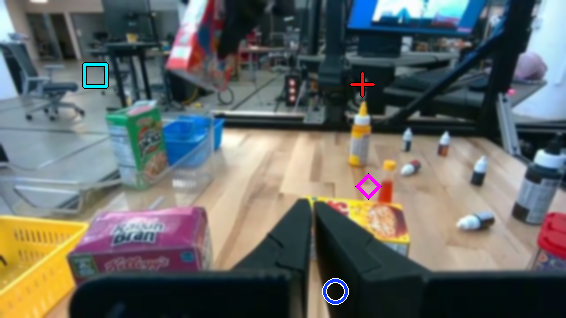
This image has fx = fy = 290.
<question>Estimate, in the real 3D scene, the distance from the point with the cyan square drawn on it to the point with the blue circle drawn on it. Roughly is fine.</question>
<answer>Around 486 cm.</answer>
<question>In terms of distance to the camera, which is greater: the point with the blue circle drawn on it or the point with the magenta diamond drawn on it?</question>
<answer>The point with the magenta diamond drawn on it sits farther back.</answer>
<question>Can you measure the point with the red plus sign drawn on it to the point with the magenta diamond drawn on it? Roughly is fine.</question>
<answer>Around 58 cm, point to point.</answer>
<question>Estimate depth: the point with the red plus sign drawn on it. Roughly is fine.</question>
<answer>The point with the red plus sign drawn on it sits about 98 cm away.</answer>
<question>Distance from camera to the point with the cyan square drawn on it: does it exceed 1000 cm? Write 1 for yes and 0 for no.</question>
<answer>0</answer>
